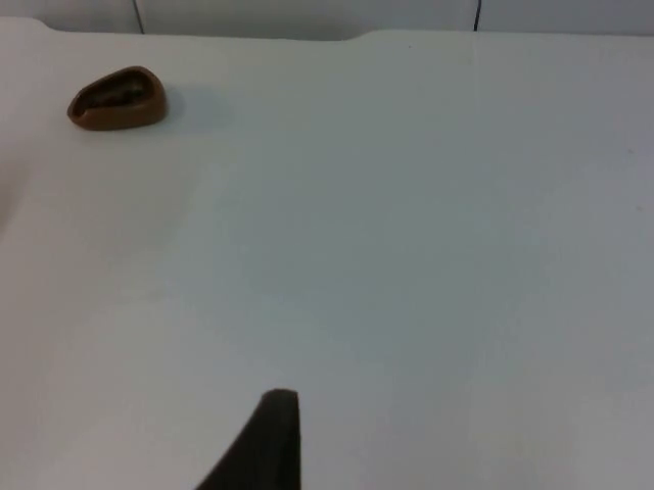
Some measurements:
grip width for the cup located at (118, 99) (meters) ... 0.05
